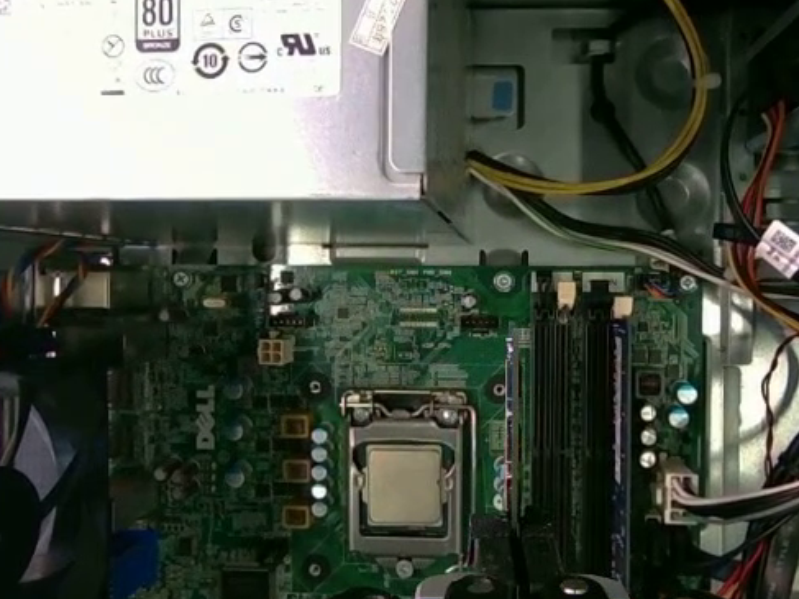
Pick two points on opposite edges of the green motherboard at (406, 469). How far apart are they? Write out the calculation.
Real span ≈ 13.2 cm
Edge pixels: (406, 268), (406, 596)
Apparent span = 596 - 268 = 328 px
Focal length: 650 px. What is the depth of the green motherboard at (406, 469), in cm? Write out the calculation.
Depth = focal length * real span / apparent span = 650 * 13.2 / 328 = 26.2 cm
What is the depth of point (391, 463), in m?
0.257
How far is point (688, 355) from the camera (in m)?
0.256
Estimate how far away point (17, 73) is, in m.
0.124
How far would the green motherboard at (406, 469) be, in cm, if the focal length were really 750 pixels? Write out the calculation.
Depth = focal length * real span / apparent span = 750 * 13.2 / 328 = 30.2 cm
